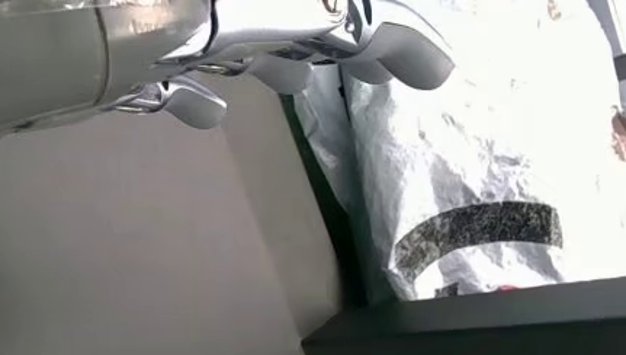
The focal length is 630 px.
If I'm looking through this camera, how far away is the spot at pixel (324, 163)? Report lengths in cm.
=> approx. 38 centimeters
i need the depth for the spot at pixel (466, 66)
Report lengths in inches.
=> approx. 15 inches
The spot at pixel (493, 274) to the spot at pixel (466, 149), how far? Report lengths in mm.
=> approx. 71 millimeters
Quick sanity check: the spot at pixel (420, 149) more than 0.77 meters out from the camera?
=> no
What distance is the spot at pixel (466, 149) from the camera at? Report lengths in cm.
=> approx. 35 centimeters
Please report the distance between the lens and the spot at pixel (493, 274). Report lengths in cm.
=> approx. 34 centimeters
